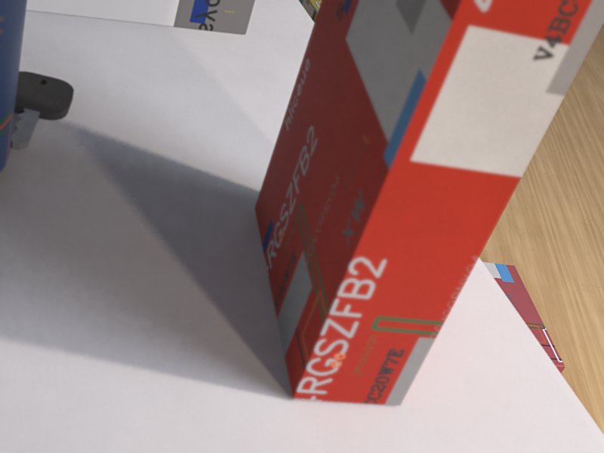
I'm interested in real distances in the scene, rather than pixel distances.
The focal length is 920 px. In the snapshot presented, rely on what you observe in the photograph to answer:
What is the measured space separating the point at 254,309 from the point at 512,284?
0.589 m

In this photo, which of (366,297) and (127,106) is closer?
(366,297)

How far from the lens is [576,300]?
36.49 inches

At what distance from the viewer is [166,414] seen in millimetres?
271

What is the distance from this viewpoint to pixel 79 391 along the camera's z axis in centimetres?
26.9

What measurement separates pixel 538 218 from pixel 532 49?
2.745 ft

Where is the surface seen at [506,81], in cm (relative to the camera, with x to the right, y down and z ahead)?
(5.0, -3.5, 22.4)

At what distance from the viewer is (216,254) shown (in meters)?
0.334

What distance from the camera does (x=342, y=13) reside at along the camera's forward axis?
28.6 cm

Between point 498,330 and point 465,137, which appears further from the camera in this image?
point 498,330

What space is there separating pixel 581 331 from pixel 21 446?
2.389 feet

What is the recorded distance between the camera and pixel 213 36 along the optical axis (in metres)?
0.464

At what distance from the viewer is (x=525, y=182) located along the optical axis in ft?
3.554

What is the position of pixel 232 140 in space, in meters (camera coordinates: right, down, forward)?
(-0.030, -0.037, 0.395)

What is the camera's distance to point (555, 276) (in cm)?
94.9

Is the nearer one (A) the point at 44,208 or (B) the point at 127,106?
(A) the point at 44,208

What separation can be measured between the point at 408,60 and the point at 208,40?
0.802ft

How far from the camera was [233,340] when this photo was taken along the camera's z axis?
302mm

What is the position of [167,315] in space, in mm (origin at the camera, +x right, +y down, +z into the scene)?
(-44, 29, 303)

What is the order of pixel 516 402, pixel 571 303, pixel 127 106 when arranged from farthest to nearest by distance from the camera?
pixel 571 303 > pixel 127 106 > pixel 516 402

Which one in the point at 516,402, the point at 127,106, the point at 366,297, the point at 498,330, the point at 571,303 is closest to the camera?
the point at 366,297

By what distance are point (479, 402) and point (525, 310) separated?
1.792 ft

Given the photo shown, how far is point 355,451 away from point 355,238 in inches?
2.78
